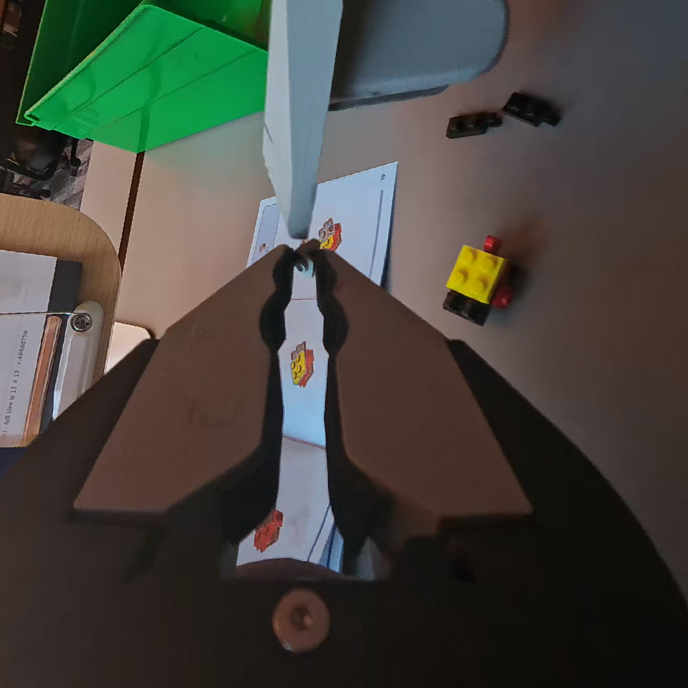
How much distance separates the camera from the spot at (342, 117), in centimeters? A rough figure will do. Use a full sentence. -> The estimated depth of the spot at (342, 117) from the camera is 24 cm.
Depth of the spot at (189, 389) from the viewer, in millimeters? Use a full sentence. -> The range from the camera to the spot at (189, 389) is 83 mm.
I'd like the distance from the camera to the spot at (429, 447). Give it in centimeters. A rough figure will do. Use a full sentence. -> The camera sees the spot at (429, 447) at a depth of 8 cm.
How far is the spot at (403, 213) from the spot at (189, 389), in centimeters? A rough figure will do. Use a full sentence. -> The distance from the spot at (403, 213) to the spot at (189, 389) is 15 cm.
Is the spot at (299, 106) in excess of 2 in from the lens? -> Yes.
